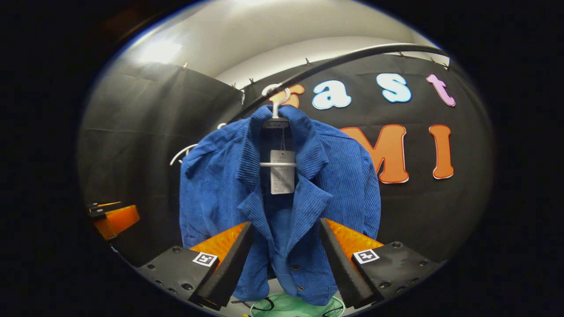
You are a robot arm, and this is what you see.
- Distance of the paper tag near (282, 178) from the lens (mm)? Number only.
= 272
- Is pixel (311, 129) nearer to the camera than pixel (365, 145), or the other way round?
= pixel (311, 129)
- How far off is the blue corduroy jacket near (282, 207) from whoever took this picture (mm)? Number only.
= 277
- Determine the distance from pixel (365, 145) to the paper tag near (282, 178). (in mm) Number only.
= 553
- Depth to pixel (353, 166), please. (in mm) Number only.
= 232
